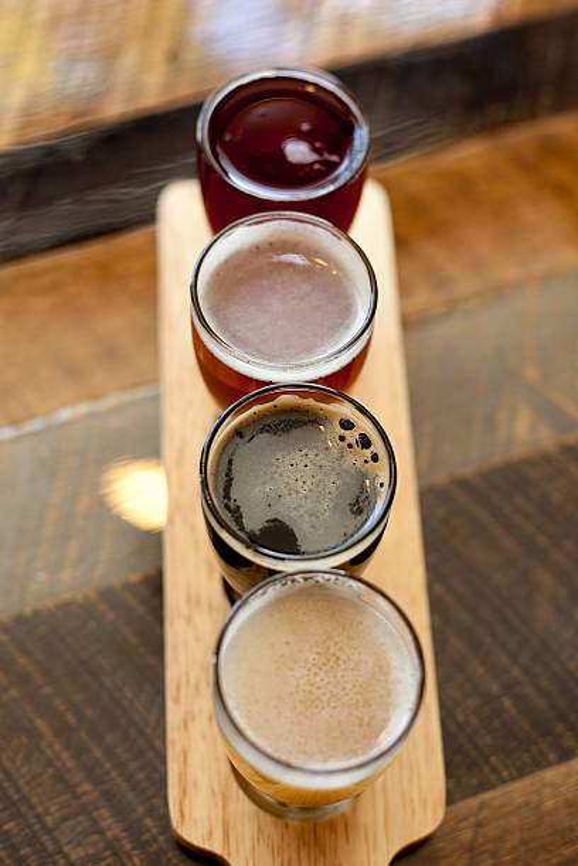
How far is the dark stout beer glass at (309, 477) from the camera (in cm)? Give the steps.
Edges: (297, 384), (297, 571)
True span ~ 5.8 cm
Span in the image = 571 - 384 = 187 px
Focal length ~ 1920 px
Distance = focal length * true span / span in the image = 1920 * 5.8 / 187 = 59.6 cm
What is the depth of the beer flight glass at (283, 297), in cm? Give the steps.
Edges: (283, 212), (283, 383)
True span ~ 5.6 cm
Span in the image = 383 - 212 = 171 px
Distance = focal length * true span / span in the image = 1920 * 5.6 / 171 = 62.9 cm
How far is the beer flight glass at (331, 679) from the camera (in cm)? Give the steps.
Edges: (318, 571), (318, 815)
True span ~ 7.3 cm
Span in the image = 815 - 571 = 244 px
Distance = focal length * true span / span in the image = 1920 * 7.3 / 244 = 57.4 cm
